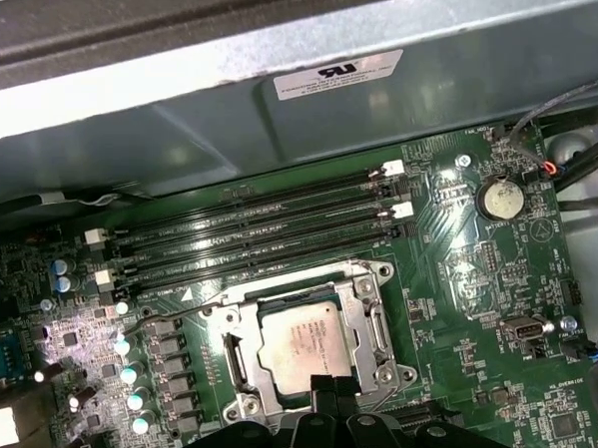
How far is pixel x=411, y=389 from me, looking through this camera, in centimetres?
20.4 centimetres.
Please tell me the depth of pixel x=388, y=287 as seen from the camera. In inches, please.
8.0 inches.
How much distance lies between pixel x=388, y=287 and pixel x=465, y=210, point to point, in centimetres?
5.7 centimetres.
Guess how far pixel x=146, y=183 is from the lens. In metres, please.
0.181 metres.
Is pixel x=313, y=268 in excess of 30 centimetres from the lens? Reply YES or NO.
NO.
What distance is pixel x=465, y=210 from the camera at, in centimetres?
20.3 centimetres.
